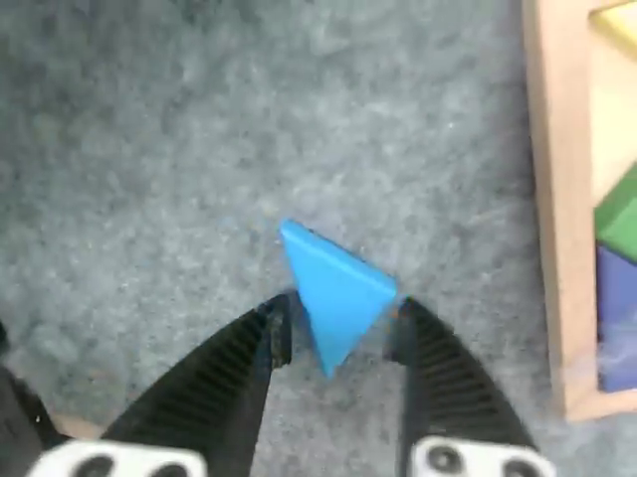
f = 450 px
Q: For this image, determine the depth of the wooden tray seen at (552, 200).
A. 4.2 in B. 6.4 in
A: A
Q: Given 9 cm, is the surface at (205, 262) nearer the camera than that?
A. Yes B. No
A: B
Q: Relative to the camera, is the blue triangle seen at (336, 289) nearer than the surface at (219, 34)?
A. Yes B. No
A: B
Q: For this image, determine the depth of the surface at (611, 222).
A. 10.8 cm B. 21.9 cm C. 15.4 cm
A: A
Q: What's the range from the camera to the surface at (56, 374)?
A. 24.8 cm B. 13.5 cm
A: B
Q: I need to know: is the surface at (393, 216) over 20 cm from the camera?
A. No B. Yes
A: A
